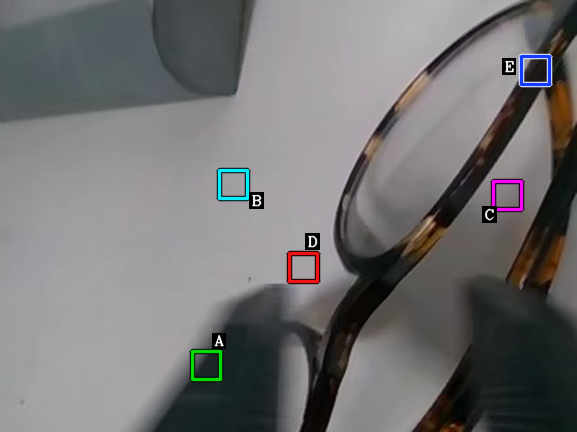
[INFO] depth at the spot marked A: 3 inches.
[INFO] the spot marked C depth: 4 inches.
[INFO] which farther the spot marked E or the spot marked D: The spot marked D.
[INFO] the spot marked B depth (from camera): 6 inches.
